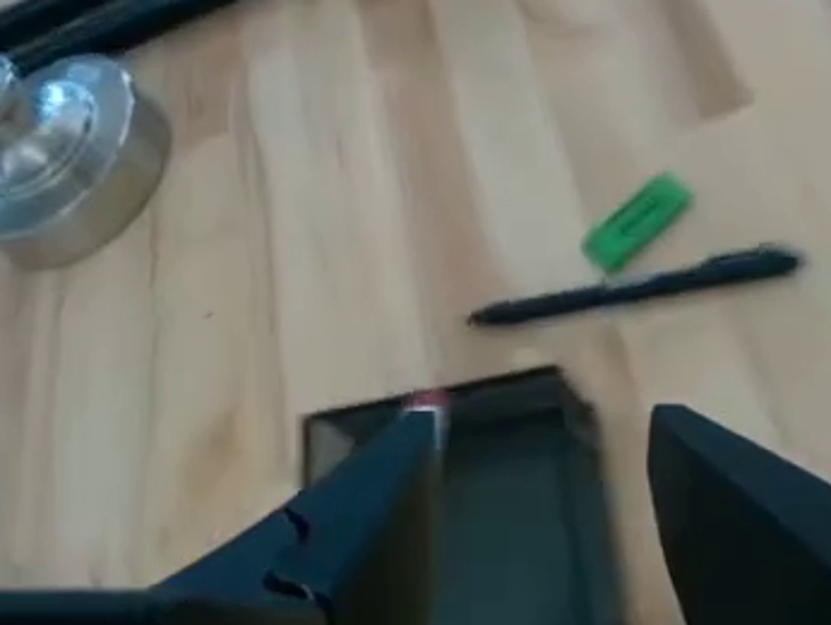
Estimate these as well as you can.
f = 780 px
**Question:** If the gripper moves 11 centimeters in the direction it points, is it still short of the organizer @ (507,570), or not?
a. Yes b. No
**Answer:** a.

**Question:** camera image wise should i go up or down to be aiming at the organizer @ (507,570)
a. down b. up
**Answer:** a.

